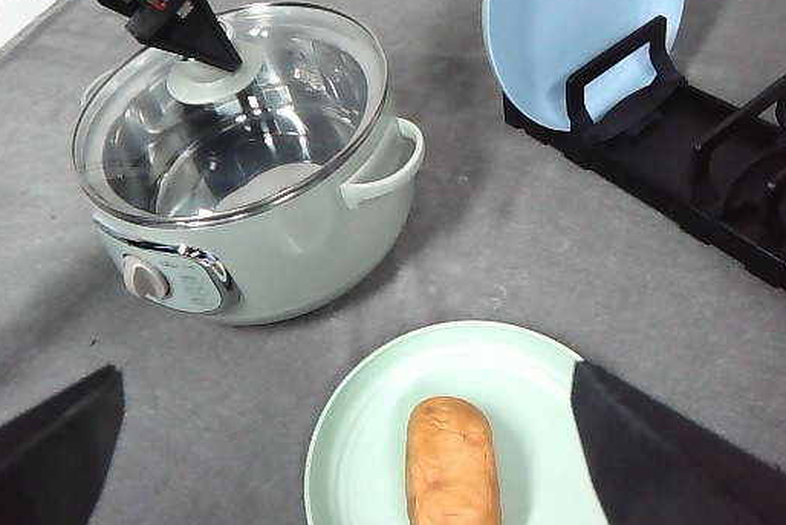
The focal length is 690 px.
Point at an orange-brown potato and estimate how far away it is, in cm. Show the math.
Pixel: (451, 470)
Opposite edges: (408, 481), (496, 472)
Span in pixels = sqrt((496 - 408)**2 + (481 - 472)**2) = 88 px
True span ~ 4.9 cm
Depth = focal length * true span / span in pixels = 690 * 4.9 / 88 = 38.4 cm
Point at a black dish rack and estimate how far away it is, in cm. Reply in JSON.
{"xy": [737, 176], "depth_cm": 49.9}
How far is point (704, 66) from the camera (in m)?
0.617
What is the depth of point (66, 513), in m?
0.104
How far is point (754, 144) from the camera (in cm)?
52.9
